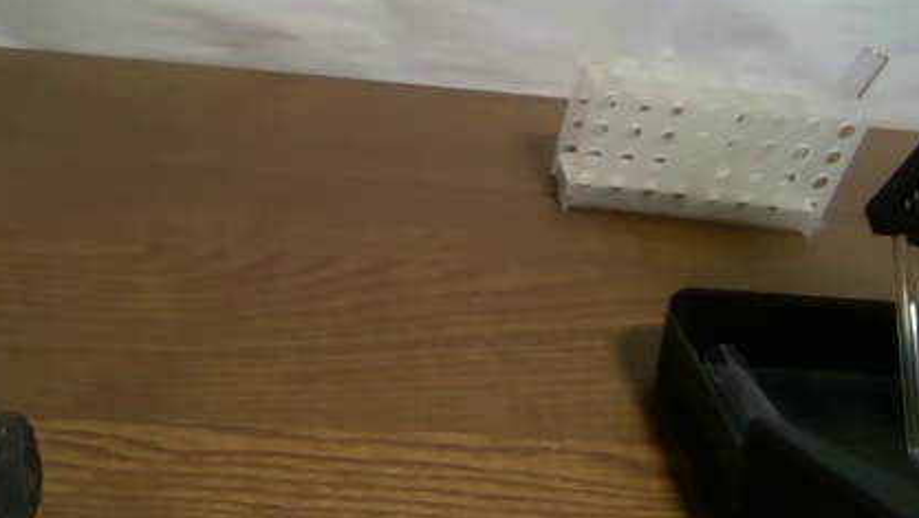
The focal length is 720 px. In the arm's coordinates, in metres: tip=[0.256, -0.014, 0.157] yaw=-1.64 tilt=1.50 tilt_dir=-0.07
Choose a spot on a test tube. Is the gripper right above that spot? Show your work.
Test tube: at (917, 285)
Where the gripper would land: below the image
Gap right in the image ~ 0.240 m
Gap up in the image ~ 0.191 m
Image right, in the arm's axes = (cos(yaw), sin(yaw)) = (cos(-1.64), sin(-1.64)) = (-0.069, -0.998)
Image up, in the arm's axes = (-sin(yaw), cos(yaw)) = (0.998, -0.069)
Move = gap right * image right + gap up * image up = 0.240 * (-0.069, -0.998) + 0.191 * (0.998, -0.069) = (0.174, -0.253) m
Target = tip + move = (0.256, -0.014) + (0.174, -0.253) = (0.430, -0.267) m
Length of the move = sqrt(0.174**2 + (-0.253)**2) = 0.307 m
Lined up (within 0.02 m)? 0.307 >= 0.02, so no
